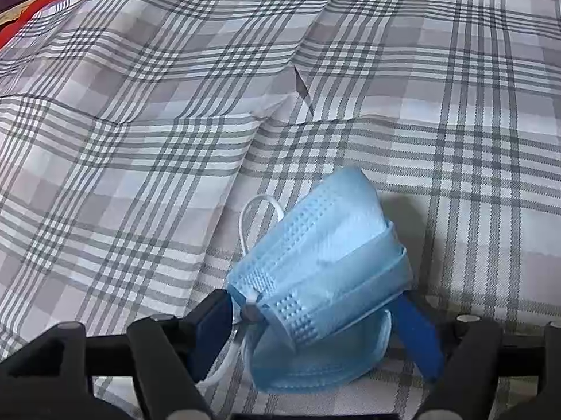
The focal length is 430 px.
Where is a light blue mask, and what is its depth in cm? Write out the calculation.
Location: (313, 286)
Endpoints: (240, 309), (406, 255)
Apparent size = sqrt((406 - 240)^2 + (309 - 255)^2) = 175 px
True size ≈ 5.5 cm
Distance from the camera = focal length * true size / apparent size = 430 * 5.5 / 175 = 13.5 cm
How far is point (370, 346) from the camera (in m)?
0.136
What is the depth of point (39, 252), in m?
0.266
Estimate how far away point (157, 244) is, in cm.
23.7
